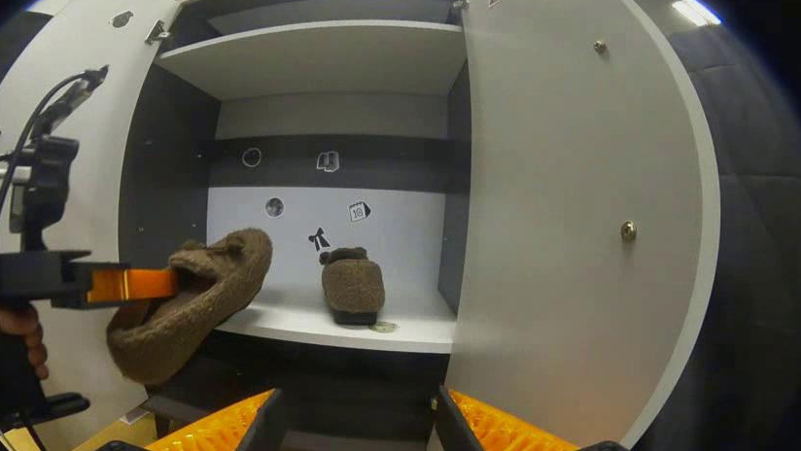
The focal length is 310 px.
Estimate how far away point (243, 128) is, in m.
0.57
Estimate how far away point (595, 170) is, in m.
0.10
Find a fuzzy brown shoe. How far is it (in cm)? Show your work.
Pixel: (350, 271)
Edges: (324, 291), (382, 282)
Size in the image = sqrt((382 - 324)**2 + (291 - 282)**2) = 59 px
Real size ~ 7.2 cm
Distance from the camera = focal length * real size / size in the image = 310 * 7.2 / 59 = 37.8 cm
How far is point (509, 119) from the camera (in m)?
0.19
